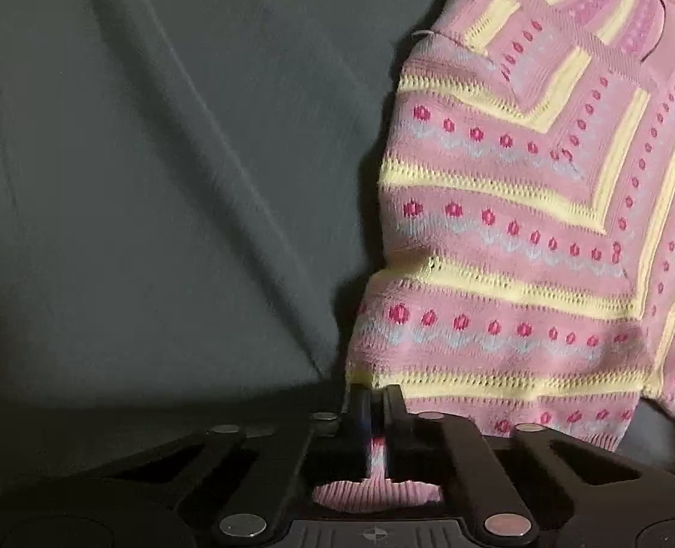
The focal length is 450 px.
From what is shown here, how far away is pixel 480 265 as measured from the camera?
0.515 ft

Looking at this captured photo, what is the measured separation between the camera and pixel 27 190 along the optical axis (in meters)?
0.12

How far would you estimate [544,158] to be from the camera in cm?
18.0

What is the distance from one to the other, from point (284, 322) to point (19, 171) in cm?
10.6

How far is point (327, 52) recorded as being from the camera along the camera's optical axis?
6.32 inches

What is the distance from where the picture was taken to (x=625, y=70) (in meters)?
0.22

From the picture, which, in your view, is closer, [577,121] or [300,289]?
[300,289]

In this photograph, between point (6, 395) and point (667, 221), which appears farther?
point (667, 221)

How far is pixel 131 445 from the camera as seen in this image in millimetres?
125

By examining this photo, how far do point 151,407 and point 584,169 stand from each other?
21.0 centimetres

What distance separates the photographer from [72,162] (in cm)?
12.9

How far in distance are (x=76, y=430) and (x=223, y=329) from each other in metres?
0.06

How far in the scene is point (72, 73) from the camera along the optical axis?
13.1 cm

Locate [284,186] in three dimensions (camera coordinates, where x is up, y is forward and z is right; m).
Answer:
(0.029, 0.149, -0.018)

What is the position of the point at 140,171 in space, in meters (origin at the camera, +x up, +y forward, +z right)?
(0.033, 0.135, -0.065)

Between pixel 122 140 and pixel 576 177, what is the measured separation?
19.1 cm

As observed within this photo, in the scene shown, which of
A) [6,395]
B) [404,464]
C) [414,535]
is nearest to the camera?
[414,535]
